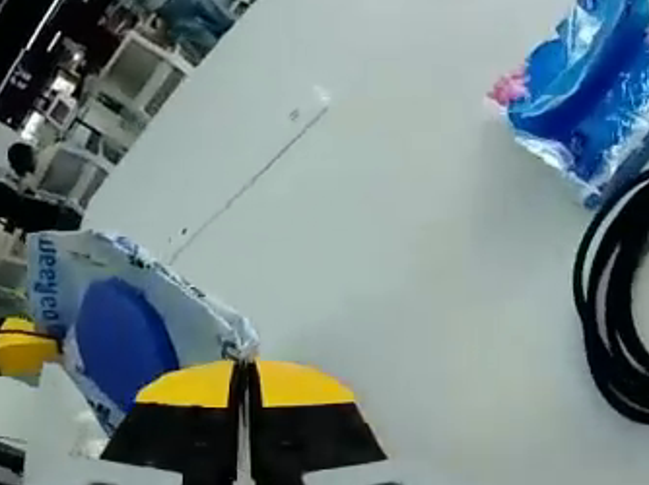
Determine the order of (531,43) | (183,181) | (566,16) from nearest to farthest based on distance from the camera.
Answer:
(566,16)
(531,43)
(183,181)

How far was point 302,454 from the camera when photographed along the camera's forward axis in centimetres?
7.1

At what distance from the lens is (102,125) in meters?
3.39

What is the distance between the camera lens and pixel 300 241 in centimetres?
33.7

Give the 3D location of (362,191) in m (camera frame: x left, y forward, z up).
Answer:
(-0.030, 0.314, 0.039)

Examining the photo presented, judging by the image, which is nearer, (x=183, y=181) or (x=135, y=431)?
(x=135, y=431)

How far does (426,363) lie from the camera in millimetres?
216

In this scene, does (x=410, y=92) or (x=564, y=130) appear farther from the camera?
(x=410, y=92)

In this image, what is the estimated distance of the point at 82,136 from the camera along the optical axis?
3.25m

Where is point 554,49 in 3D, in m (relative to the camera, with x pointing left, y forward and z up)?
(-0.162, 0.221, 0.117)

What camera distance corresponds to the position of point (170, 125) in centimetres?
81.3

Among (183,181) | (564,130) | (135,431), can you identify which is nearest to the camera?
(135,431)

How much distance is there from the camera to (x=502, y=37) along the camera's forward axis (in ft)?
0.89

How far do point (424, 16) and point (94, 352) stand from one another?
1.305 ft

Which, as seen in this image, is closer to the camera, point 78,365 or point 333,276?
point 78,365

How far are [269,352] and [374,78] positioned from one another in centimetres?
26.2

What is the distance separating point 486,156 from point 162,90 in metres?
2.60

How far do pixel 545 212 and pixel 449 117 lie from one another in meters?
0.11

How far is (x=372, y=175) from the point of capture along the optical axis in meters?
0.31

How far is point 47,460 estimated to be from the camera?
459 millimetres

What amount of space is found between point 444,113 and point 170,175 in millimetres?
501

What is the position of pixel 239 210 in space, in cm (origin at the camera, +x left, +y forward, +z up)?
(9.0, 42.9, 3.4)

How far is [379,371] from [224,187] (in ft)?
1.05
